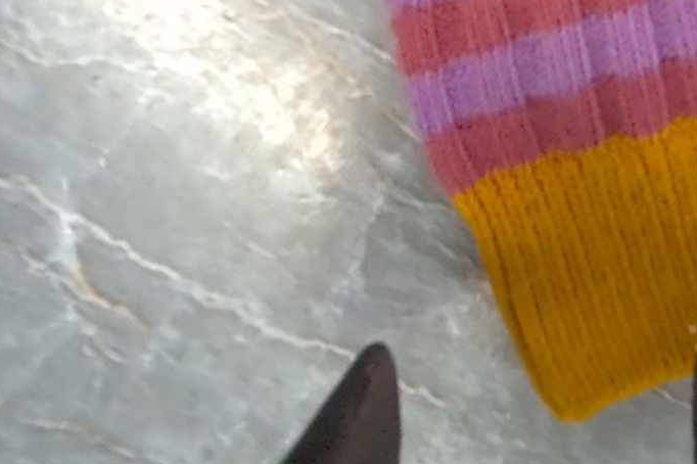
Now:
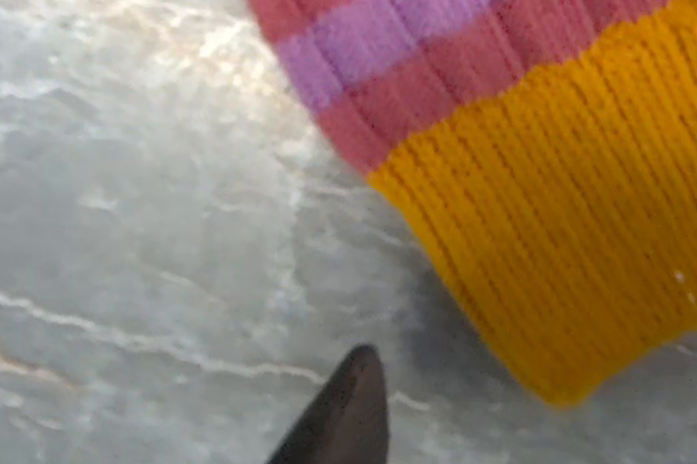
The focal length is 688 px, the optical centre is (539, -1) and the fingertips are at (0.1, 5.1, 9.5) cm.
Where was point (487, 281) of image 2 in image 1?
[533, 303]
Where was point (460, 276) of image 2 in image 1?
[511, 294]
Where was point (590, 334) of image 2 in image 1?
[607, 364]
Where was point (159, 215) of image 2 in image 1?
[262, 192]
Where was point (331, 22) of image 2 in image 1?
[459, 67]
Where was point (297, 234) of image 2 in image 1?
[372, 232]
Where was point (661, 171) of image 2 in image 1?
[695, 240]
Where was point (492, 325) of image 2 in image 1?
[527, 341]
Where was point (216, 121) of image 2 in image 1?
[330, 124]
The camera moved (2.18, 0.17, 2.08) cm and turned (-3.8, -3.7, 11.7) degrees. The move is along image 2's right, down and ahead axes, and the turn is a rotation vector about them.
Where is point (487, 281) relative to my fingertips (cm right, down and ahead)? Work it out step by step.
Match in image 1: (533, 303)
Lens distortion: small
Corrected for the turn = (533, 303) rotated by (3.8, 3.7, -11.7) degrees = (633, 242)
Shift in x = 633 - 487 = 146 px
Pixels from centre = 633 - 539 = 94 px
Depth = (focal length * move right - pixels from centre * move ahead) / shift = (688 * 2.18 - 94 * 2.08) / 146 = (1499.84 - 195.52) / 146 = 1304.32 / 146 = 8.9 cm
Right of the camera ~ -0.7 cm
Down from the camera ~ 3.4 cm
Offset = (right, down, depth) - fingertips = (-0.7, 3.4, 8.9) - (0.1, 5.1, 9.5) = (-0.8, -1.7, -0.6) cm
Would closing now pinch that exact spot? maybe
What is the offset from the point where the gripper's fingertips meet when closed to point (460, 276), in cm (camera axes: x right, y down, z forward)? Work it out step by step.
Match in image 1: (511, 294)
Lens distortion: small
Corrected for the turn = (511, 294) rotated by (3.8, 3.7, -11.7) degrees = (610, 237)
Shift in x = 610 - 460 = 150 px
Pixels from centre = 610 - 539 = 71 px
Depth = (focal length * move right - pixels from centre * move ahead) / shift = (688 * 2.18 - 71 * 2.08) / 150 = (1499.84 - 147.68) / 150 = 1352.16 / 150 = 9.0 cm
Right of the camera ~ -1.0 cm
Down from the camera ~ 3.4 cm
Offset = (right, down, depth) - fingertips = (-1.0, 3.4, 9.0) - (0.1, 5.1, 9.5) = (-1.1, -1.7, -0.5) cm
Would closing now pinch that exact spot? maybe
